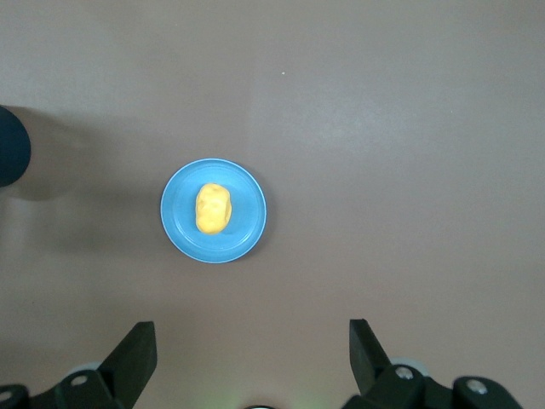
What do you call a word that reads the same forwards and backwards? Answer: It is called a palindrome.
How far from pixel x=88, y=84 is the plate near x=248, y=234? No need to be exact. Answer in a sentence. Answer: They're about 41 centimeters apart.
How far away from the viewer does the potato near x=214, y=209 sit? No need to be exact. Answer in a sentence. Answer: It's 59 centimeters away.
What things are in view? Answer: I can see a blue plate with a yellow lumpy object on it, a dark blue rounded object at the left edge, and two black gripper fingers, all over a greyish-beige surface.
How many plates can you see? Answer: There is one plate.
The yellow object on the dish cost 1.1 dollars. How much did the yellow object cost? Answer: 1.1 dollars
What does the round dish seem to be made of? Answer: Probably plastic
